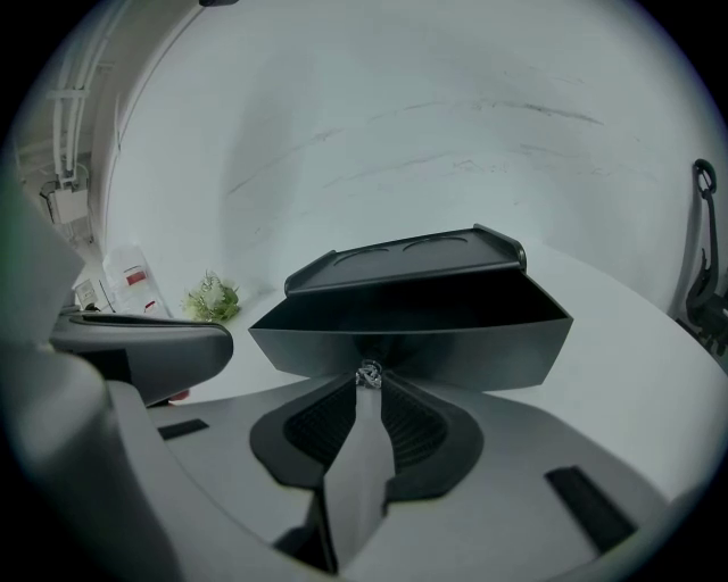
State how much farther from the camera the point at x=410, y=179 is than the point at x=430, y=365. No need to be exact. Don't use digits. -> Seven inches
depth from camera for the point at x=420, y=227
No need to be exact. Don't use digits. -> Thirteen inches
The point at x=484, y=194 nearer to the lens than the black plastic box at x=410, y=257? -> No
